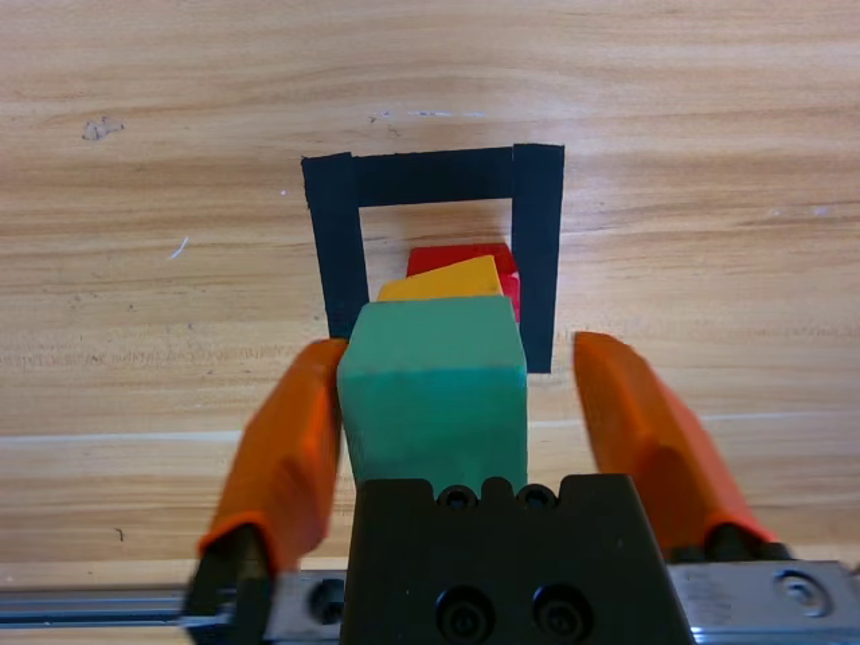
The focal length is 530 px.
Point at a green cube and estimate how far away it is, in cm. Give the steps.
Pixel: (432, 372)
Edge pixels: (340, 402), (526, 392)
Span in the image = √((526 − 340)² + (402 − 392)²) = 186 px
True span ≈ 4.1 cm
Distance = focal length × true span ÷ span in the image = 530 × 4.1 ÷ 186 = 11.7 cm
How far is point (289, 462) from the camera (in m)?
0.10
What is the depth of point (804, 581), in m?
0.07
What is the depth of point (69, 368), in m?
0.25
